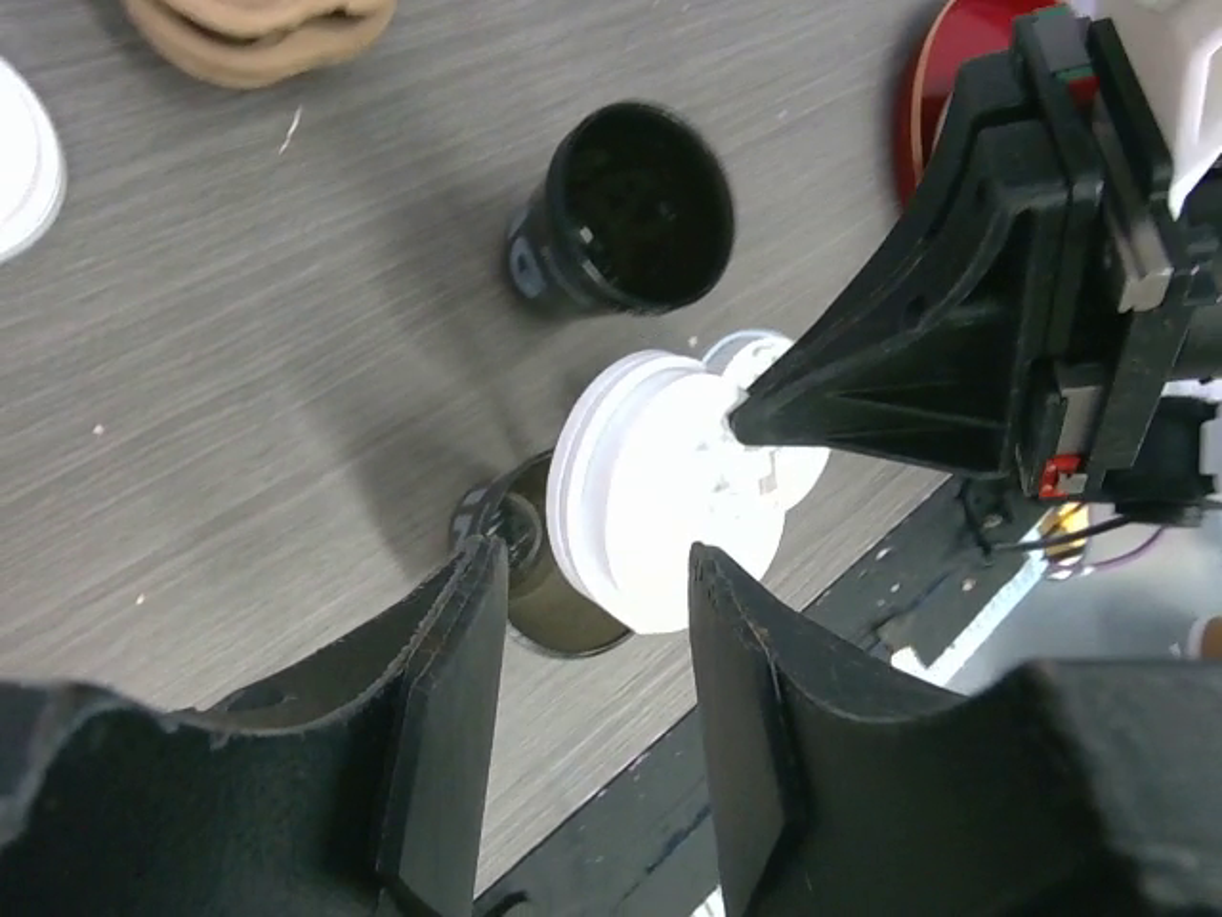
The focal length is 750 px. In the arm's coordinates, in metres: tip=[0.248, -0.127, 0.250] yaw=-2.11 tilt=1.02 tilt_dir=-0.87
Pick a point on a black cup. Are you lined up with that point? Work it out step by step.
Black cup: pixel (625, 230)
Where the gripper would land, going straight down: (369, 526)
Gap right in the image ≈ 0.118 m
Gap up in the image ≈ 0.153 m
Image right, in the arm's axes = (cos(yaw), sin(yaw)) = (cos(-2.11), sin(-2.11)) = (-0.513, -0.858)
Image up, in the arm's axes = (-sin(yaw), cos(yaw)) = (0.858, -0.513)
Move = gap right * image right + gap up * image up = 0.118 * (-0.513, -0.858) + 0.153 * (0.858, -0.513) = (0.071, -0.180) m
New position = tip + move = (0.248, -0.127) + (0.071, -0.180) = (0.319, -0.307) m
Length of the move = sqrt(0.071^2 + (-0.180)^2) = 0.193 m
Lined up (within 0.02 m)? 0.193 >= 0.02, so no
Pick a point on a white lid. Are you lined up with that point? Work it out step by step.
White lid: pixel (31, 161)
Where the gripper would land, going straight down: (369, 526)
Gap right in the image ≈ -0.133 m
Gap up in the image ≈ 0.138 m
Image right, in the arm's axes = (cos(yaw), sin(yaw)) = (cos(-2.11), sin(-2.11)) = (-0.513, -0.858)
Image up, in the arm's axes = (-sin(yaw), cos(yaw)) = (0.858, -0.513)
Move = gap right * image right + gap up * image up = -0.133 * (-0.513, -0.858) + 0.138 * (0.858, -0.513) = (0.187, 0.043) m
New position = tip + move = (0.248, -0.127) + (0.187, 0.043) = (0.435, -0.084) m
Length of the move = sqrt(0.187^2 + 0.043^2) = 0.192 m
Lined up (within 0.02 m)? 0.192 >= 0.02, so no
